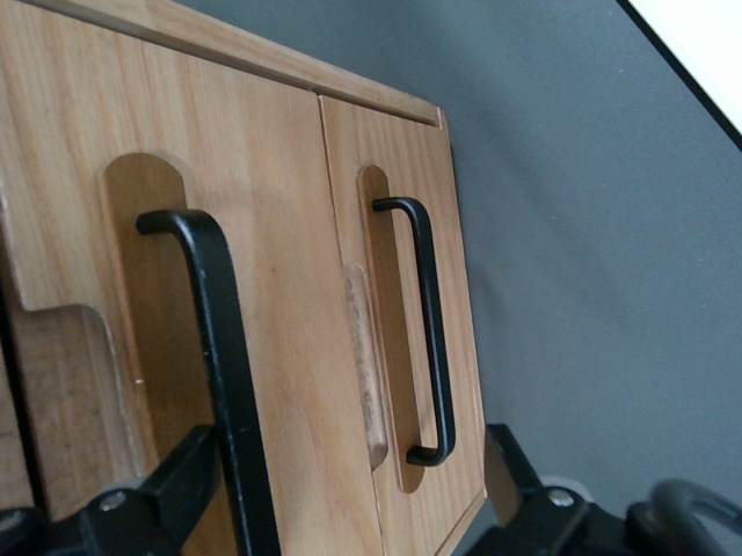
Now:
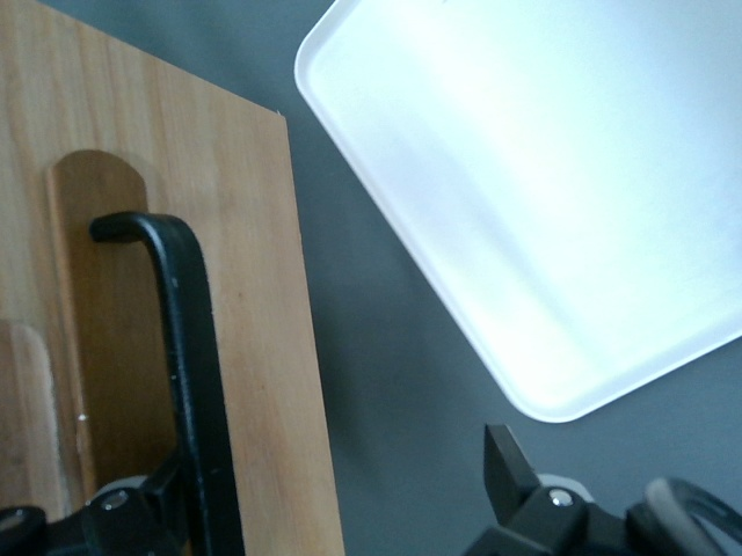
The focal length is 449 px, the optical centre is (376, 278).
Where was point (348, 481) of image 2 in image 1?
[621, 455]
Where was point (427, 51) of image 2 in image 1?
out of view
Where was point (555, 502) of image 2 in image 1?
on the gripper
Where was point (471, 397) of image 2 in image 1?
out of view
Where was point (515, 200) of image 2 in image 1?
out of view
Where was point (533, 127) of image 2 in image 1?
out of view
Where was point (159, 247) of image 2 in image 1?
moved
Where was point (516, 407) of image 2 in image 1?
out of view
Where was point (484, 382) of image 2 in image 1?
out of view
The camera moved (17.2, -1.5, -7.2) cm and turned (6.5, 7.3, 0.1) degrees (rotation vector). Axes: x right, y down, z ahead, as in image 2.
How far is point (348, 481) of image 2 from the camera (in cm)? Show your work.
In image 1: (621, 455)
Lens distortion: small
Corrected for the turn = (621, 455) rotated by (-6.5, -7.3, -0.1) degrees = (562, 504)
Disparity in x = 562 − 348 = 214 px
Pixels from centre = 562 − 376 = 186 px
Depth = (focal length × move right − pixels from centre × move ahead) ÷ disparity = (449 × 17.2 − 186 × (-7.2)) ÷ 214 = (7722.8 − (-1339.2)) ÷ 214 = 9062 ÷ 214 = 42.3 cm
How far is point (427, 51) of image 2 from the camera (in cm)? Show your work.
In image 1: out of view, so can't triangulate
Depth ≈ 36.0 cm
